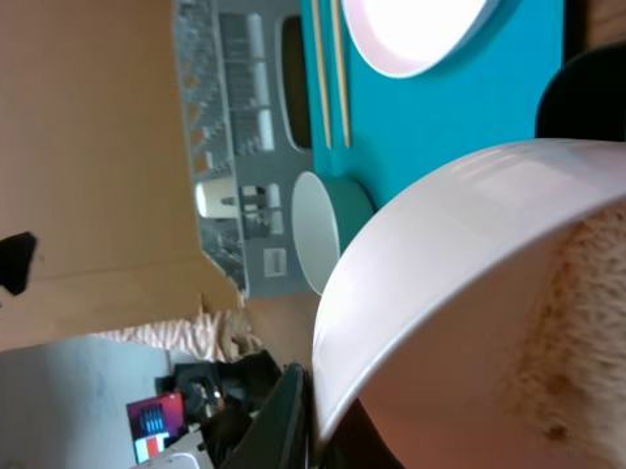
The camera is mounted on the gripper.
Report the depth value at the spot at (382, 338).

~2.5 in

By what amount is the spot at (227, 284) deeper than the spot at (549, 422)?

~37.9 in

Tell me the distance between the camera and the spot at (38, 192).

~36.4 in

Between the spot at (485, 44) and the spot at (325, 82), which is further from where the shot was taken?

the spot at (325, 82)

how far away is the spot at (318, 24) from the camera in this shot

~16.8 in

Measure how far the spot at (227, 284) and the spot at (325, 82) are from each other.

~29.6 in

